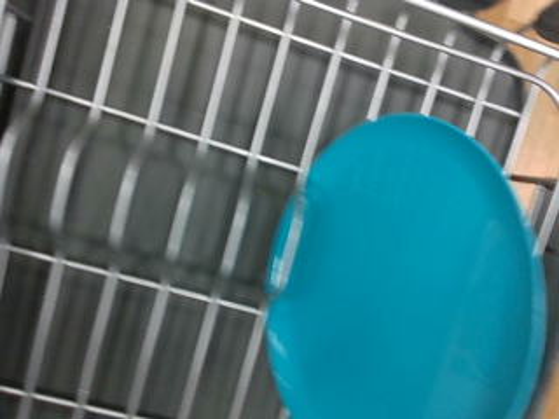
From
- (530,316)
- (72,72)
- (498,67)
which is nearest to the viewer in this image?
(530,316)

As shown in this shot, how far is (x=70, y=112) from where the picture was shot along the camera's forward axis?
0.321 m

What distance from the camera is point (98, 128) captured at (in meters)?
0.325

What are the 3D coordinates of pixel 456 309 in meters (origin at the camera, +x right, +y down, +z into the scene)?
(0.073, 0.044, 0.233)

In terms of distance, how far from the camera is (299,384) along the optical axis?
30.3cm

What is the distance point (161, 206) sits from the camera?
0.334 metres

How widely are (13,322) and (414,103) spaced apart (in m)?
0.286

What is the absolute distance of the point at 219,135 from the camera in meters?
0.334

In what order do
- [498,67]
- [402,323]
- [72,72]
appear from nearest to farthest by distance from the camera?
[402,323]
[498,67]
[72,72]

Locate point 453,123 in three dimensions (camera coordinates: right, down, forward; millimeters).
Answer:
(108, -56, 350)

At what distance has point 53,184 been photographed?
324 millimetres

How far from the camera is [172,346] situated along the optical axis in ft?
1.124

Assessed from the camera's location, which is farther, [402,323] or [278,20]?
[278,20]

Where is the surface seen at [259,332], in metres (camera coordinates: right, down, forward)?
(-0.018, 0.076, 0.328)

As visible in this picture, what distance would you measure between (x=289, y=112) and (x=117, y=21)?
112mm

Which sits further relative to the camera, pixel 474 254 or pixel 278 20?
pixel 278 20

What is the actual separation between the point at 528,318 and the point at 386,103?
18.1 centimetres

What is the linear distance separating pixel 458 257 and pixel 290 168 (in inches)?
4.98

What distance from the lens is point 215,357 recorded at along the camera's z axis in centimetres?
34.6

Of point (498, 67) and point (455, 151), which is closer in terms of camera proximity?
point (455, 151)

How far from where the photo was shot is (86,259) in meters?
0.332

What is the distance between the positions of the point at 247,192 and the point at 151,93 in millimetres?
93

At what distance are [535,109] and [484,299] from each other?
21.5 cm
